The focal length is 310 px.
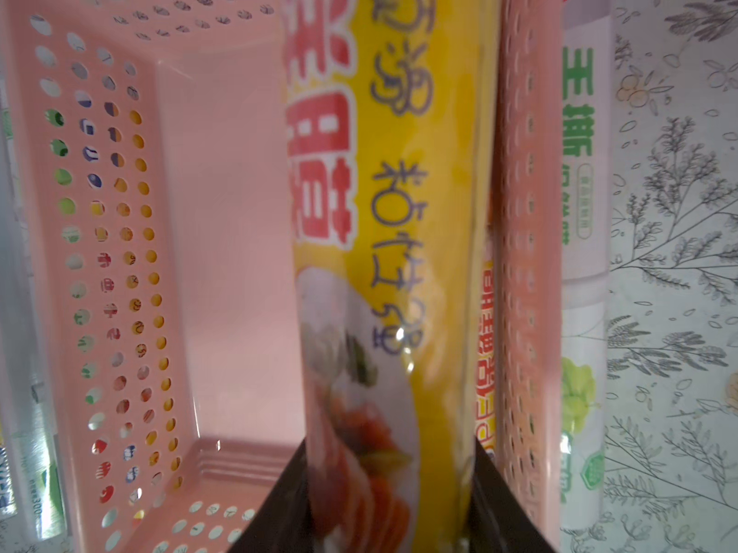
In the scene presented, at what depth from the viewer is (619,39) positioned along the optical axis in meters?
0.166

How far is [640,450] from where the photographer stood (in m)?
0.185

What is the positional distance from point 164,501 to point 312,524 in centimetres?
23.7

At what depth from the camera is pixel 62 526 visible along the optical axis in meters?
0.258

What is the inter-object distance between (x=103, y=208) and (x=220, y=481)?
0.208 m

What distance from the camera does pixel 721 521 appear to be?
179 millimetres

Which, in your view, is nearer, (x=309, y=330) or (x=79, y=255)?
(x=309, y=330)

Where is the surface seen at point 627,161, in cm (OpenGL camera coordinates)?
(15.0, 6.2, -17.1)

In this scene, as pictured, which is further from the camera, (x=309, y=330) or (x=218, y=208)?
(x=218, y=208)

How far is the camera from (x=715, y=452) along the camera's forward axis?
0.176 meters

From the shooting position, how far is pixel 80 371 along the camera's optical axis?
0.189 meters

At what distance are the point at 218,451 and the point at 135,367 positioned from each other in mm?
92

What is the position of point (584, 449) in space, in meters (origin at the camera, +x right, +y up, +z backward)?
(0.108, -0.081, -0.151)

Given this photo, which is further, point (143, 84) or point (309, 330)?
point (143, 84)

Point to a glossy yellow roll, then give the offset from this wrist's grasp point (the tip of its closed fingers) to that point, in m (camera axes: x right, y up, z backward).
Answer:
(392, 192), offset (-0.001, 0.063, 0.041)

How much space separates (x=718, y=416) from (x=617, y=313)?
79mm

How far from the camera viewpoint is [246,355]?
0.796ft

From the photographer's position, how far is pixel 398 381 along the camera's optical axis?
0.199 feet
